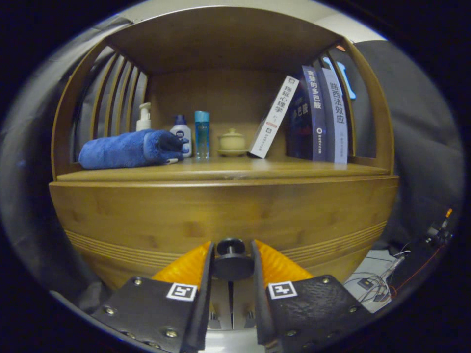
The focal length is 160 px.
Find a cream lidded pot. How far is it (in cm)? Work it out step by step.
Location: (231, 142)
Edges: (219, 142), (245, 142)
Size in the image = 245 - 219 = 26 px
Real size ~ 6.6 cm
Depth = focal length * real size / size in the image = 160 * 6.6 / 26 = 40.6 cm
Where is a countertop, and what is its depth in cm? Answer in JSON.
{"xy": [230, 170], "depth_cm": 15.4}
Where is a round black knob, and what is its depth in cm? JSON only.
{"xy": [231, 260], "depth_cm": 10.8}
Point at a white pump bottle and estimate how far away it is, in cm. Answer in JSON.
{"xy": [143, 117], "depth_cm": 35.1}
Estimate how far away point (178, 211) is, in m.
0.138
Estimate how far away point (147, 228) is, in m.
0.137
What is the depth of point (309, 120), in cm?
29.1
